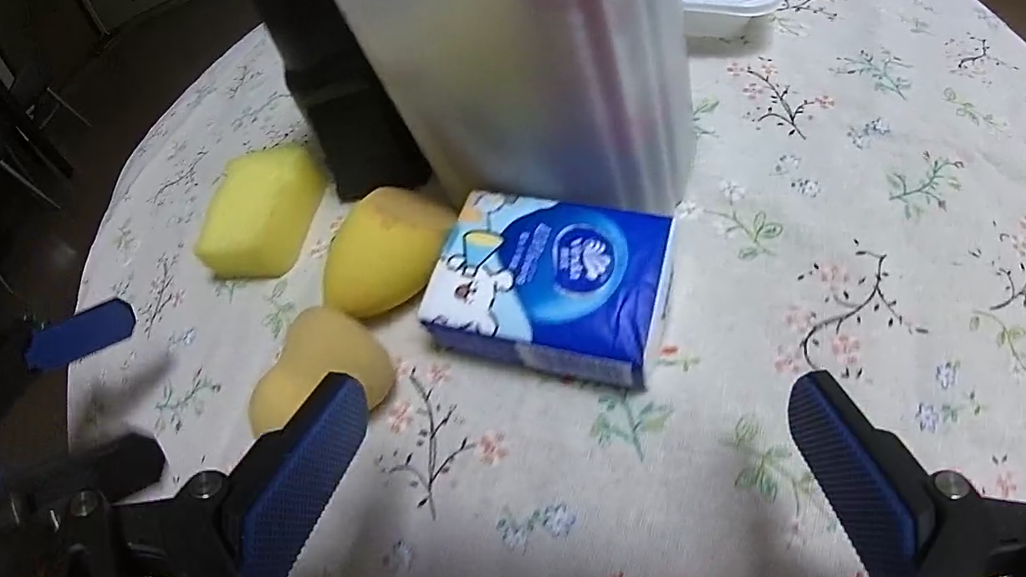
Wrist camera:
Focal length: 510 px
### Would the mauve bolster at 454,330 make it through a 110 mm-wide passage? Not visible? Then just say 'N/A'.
N/A

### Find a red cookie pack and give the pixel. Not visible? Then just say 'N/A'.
N/A

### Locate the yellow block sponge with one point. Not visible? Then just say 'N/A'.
261,222

